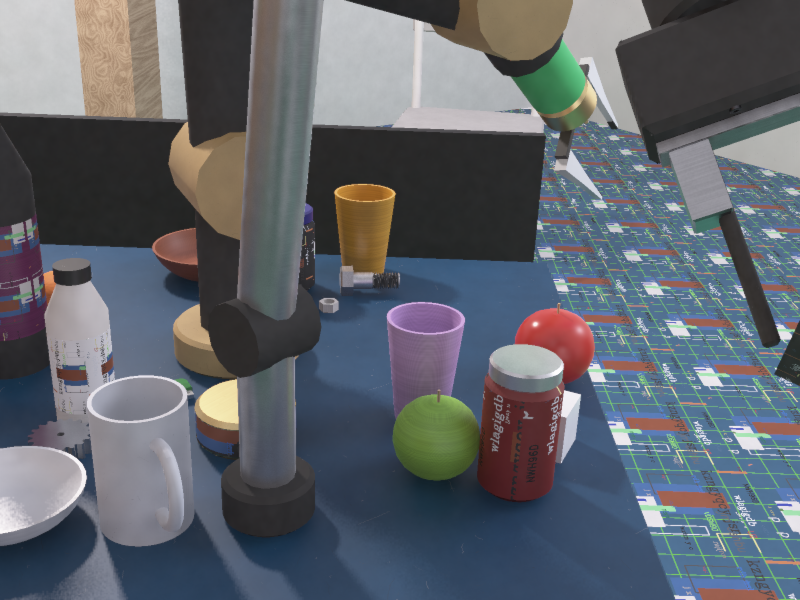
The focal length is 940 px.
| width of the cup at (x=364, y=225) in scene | 6.1 cm |
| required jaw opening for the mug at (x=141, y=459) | 6.6 cm |
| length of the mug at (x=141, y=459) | 12.1 cm |
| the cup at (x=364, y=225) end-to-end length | 11.3 cm |
